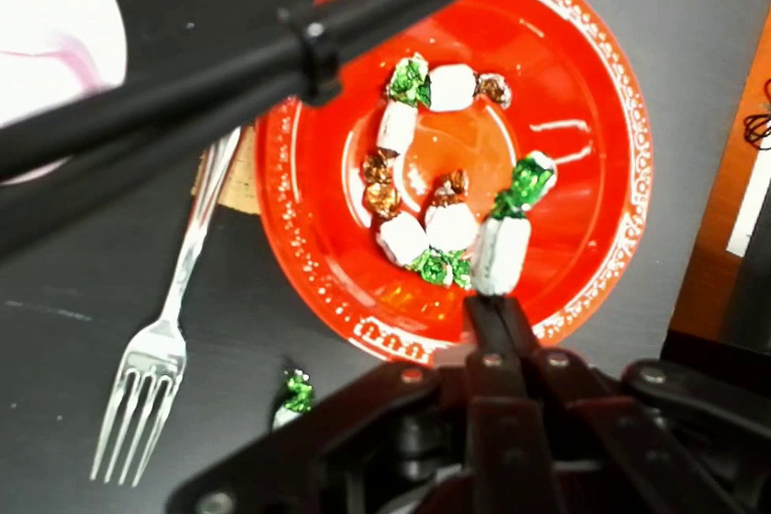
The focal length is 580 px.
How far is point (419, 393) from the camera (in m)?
0.12
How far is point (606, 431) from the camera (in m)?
0.10
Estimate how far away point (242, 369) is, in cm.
27.6
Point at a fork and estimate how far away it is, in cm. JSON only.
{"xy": [154, 349], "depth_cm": 26.2}
